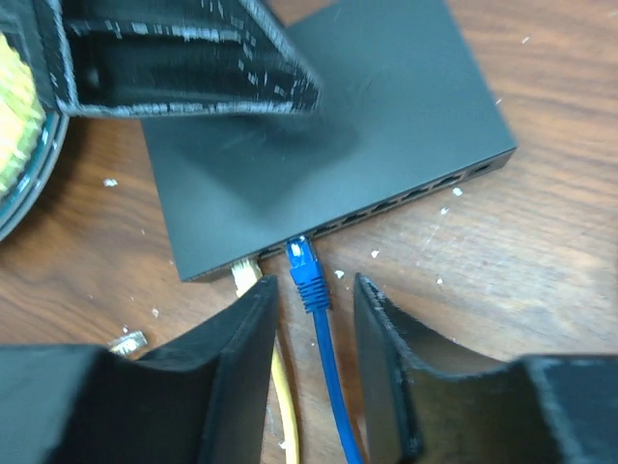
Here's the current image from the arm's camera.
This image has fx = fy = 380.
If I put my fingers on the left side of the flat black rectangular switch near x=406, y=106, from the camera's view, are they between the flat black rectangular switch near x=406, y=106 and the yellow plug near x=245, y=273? yes
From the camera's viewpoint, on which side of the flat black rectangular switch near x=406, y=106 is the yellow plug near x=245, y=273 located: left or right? left
